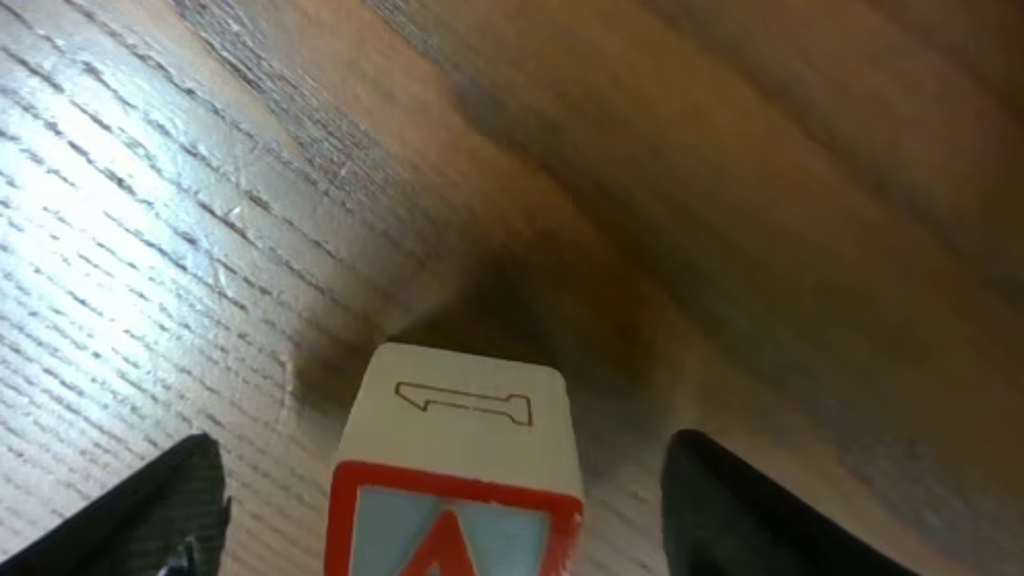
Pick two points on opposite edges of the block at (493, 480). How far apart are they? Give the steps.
Actual span ≈ 2.9 cm
Opposite edges: (333, 480), (581, 480)
Span in the image = 581 - 333 = 248 px
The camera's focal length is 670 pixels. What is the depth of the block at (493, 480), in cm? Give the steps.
Depth = focal length × actual span / span in the image = 670 × 2.9 / 248 = 7.8 cm
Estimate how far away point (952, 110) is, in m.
0.087
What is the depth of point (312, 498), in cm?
11.4
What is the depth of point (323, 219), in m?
0.099
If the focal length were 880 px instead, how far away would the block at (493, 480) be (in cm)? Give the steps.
Depth = focal length × actual span / span in the image = 880 × 2.9 / 248 = 10.3 cm
